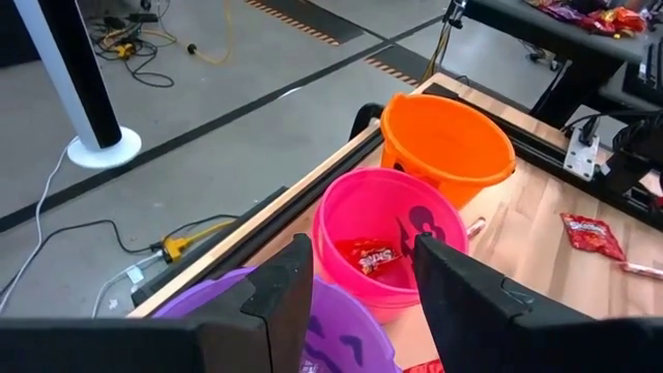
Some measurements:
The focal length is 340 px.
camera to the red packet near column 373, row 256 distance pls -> 397 mm
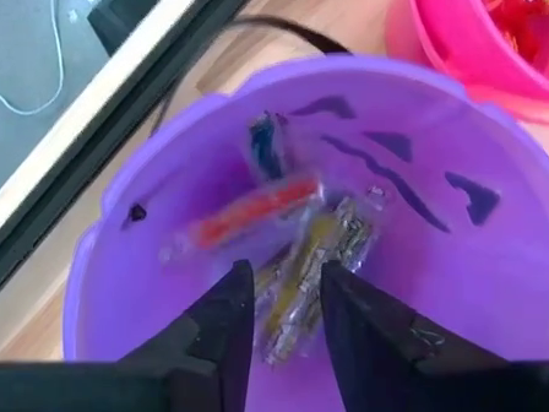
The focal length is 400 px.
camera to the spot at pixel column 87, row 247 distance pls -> 129 mm
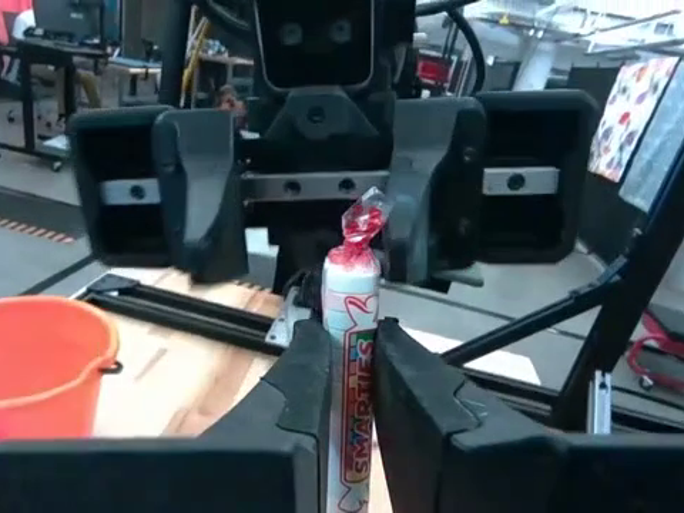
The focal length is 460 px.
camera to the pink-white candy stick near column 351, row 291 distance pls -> 100 mm
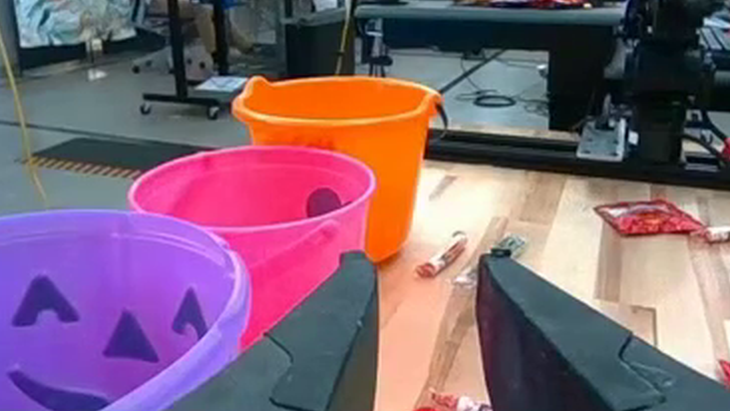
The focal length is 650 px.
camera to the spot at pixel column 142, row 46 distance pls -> 6016 mm
